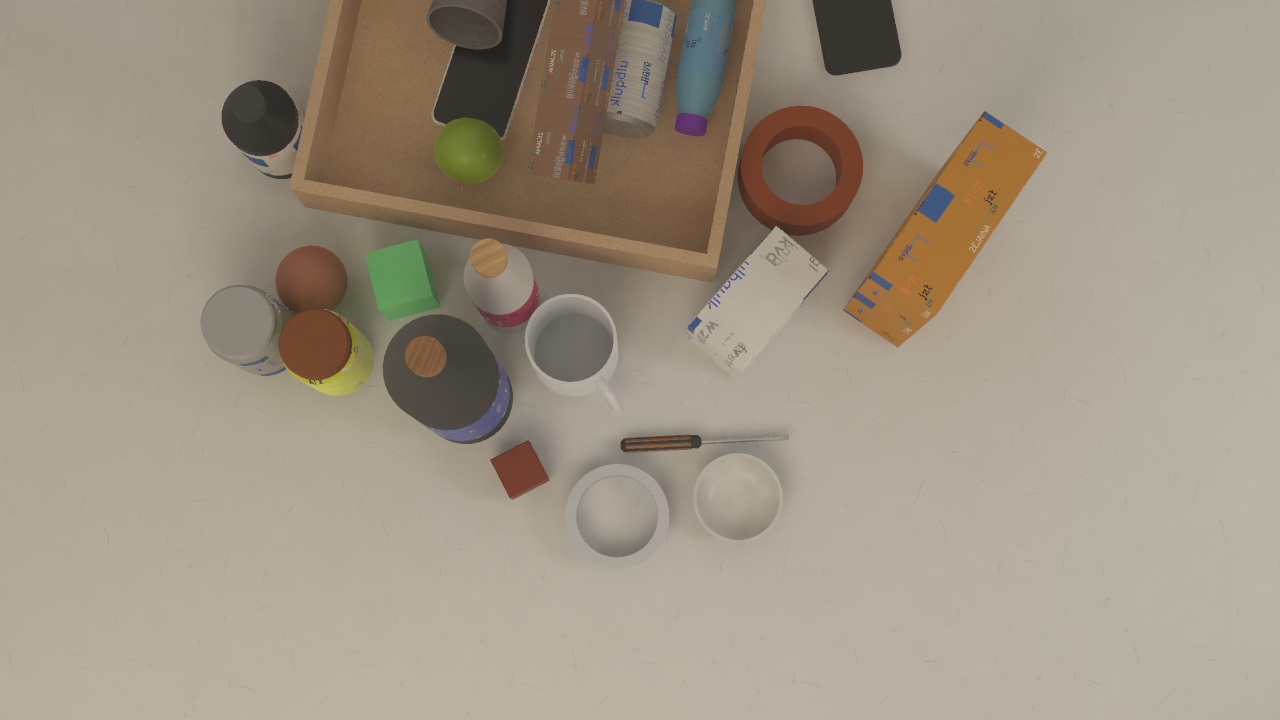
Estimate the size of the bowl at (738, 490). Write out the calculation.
Actual size ≈ 8.3 cm
Endpoints: (738, 453), (738, 542)
Size in pixels = 542 - 453 = 89 px
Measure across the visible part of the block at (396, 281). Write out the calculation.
Actual size ≈ 5.5 cm
Endpoints: (373, 288), (431, 272)
Size in pixels = √((431 - 373)² + (288 - 272)²) = 60 px
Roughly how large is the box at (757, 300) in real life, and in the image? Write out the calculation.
Actual size ≈ 13.1 cm
Endpoints: (709, 356), (803, 248)
Size in pixels = √((803 - 709)² + (356 - 248)²) = 143 px
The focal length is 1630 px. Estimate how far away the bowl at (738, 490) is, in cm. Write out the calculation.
Depth = focal length × actual size / size in pixels = 1630 × 8.3 / 89 = 152.0 cm
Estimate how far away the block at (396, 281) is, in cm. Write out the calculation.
Depth = focal length × actual size / size in pixels = 1630 × 5.5 / 60 = 149.4 cm
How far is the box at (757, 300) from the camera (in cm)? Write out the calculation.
Depth = focal length × actual size / size in pixels = 1630 × 13.1 / 143 = 149.3 cm
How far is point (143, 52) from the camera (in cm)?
159.4
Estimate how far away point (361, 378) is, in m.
1.520
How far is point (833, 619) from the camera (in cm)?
152.5
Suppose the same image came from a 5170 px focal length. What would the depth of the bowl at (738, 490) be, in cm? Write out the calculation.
Depth = focal length × actual size / size in pixels = 5170 × 8.3 / 89 = 482.1 cm
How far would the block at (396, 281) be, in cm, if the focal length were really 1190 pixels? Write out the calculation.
Depth = focal length × actual size / size in pixels = 1190 × 5.5 / 60 = 109.1 cm
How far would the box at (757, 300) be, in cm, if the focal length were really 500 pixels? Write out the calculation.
Depth = focal length × actual size / size in pixels = 500 × 13.1 / 143 = 45.8 cm
